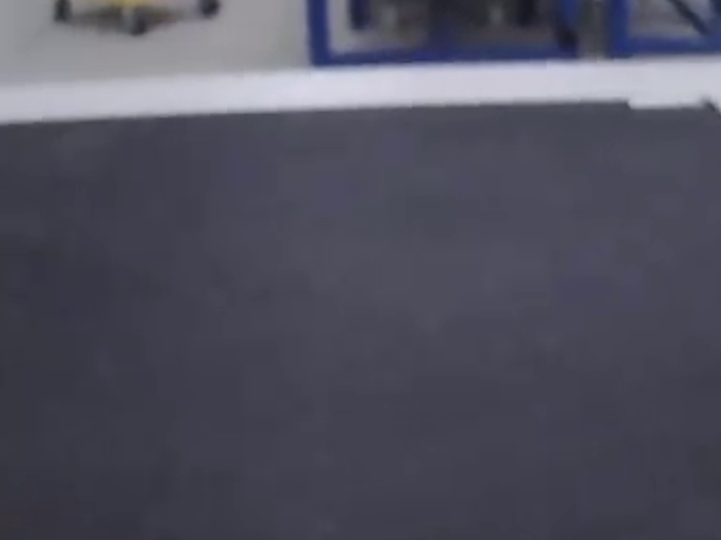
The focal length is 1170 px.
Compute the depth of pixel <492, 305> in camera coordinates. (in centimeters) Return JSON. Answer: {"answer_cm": 65.2}
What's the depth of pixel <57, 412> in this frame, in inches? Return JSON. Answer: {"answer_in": 22.2}
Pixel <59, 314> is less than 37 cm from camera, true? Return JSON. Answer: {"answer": false}
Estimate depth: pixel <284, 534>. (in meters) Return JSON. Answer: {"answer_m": 0.468}
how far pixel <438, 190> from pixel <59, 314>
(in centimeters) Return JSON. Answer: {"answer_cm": 29.3}
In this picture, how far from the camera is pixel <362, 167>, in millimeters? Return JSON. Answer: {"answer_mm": 877}
